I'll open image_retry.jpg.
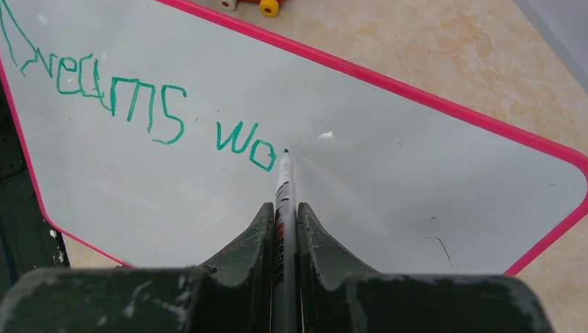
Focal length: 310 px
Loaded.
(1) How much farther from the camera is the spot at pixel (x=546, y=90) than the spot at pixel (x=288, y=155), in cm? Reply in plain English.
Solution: Roughly 22 centimetres farther from the camera.
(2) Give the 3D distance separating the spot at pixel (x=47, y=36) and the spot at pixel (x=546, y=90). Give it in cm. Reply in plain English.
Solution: About 55 centimetres, straight-line.
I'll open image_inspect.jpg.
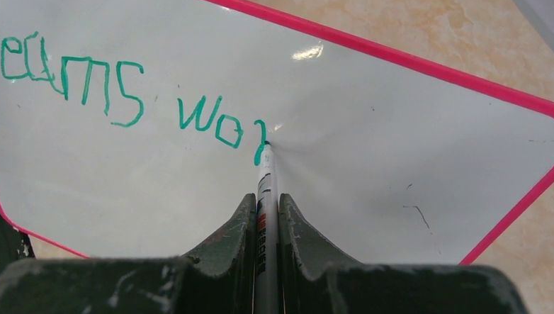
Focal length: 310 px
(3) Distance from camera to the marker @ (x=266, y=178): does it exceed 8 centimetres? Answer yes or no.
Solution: Yes
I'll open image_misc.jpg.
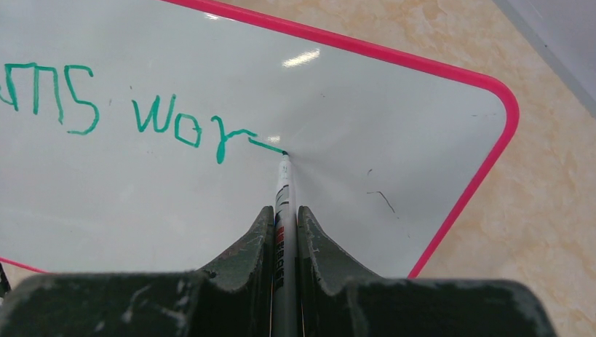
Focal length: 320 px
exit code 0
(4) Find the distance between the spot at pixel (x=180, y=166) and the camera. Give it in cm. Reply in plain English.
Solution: Roughly 21 centimetres.
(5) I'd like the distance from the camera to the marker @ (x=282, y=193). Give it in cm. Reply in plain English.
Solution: Around 15 centimetres.
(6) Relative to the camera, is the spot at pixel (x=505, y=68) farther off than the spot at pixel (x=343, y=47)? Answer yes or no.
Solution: Yes
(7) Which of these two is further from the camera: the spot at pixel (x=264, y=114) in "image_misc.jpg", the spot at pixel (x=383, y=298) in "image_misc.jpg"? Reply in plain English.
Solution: The spot at pixel (x=264, y=114) in "image_misc.jpg" is further.
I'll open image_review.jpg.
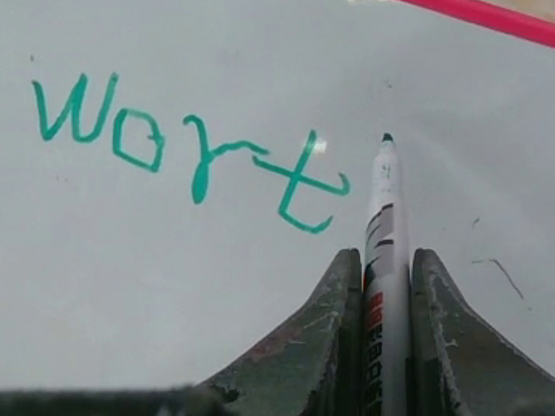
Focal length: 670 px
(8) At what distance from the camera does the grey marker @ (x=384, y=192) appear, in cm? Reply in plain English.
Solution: It's roughly 16 centimetres from the lens.
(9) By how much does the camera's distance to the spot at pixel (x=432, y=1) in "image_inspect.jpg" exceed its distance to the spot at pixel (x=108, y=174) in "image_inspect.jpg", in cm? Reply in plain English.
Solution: 17 centimetres, approximately.
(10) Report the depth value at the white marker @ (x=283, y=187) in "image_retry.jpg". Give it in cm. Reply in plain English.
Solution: It's about 15 centimetres away.
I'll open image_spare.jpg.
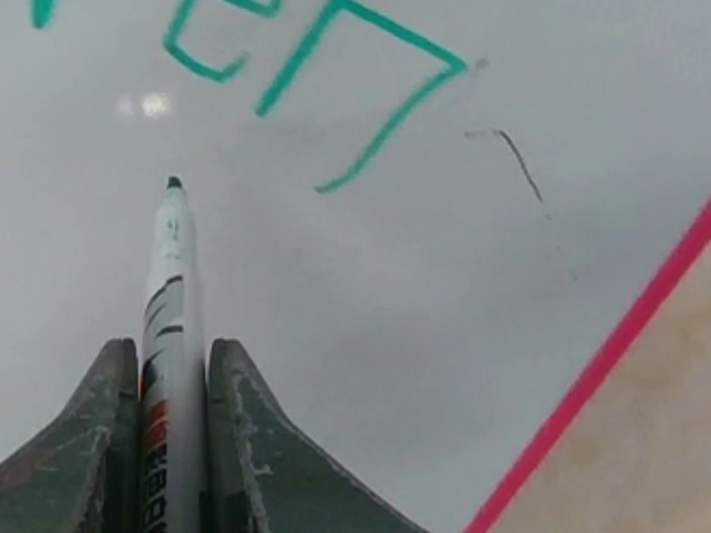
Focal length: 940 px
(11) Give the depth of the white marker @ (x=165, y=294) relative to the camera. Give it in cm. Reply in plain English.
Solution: 15 centimetres or so.
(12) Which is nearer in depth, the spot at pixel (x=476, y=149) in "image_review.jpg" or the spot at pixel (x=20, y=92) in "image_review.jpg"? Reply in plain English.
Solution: the spot at pixel (x=476, y=149) in "image_review.jpg"
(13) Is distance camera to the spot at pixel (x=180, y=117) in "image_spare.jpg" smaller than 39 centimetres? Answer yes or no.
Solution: Yes
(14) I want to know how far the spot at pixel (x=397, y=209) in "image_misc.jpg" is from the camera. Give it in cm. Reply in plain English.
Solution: Its depth is about 20 centimetres.
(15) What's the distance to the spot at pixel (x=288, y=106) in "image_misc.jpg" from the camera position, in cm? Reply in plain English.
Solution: Roughly 18 centimetres.
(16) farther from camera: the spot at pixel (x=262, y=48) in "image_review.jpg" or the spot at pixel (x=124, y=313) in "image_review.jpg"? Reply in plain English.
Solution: Farther: the spot at pixel (x=124, y=313) in "image_review.jpg"
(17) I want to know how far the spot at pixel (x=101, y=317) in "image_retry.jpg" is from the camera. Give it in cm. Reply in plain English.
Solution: Roughly 3 centimetres.
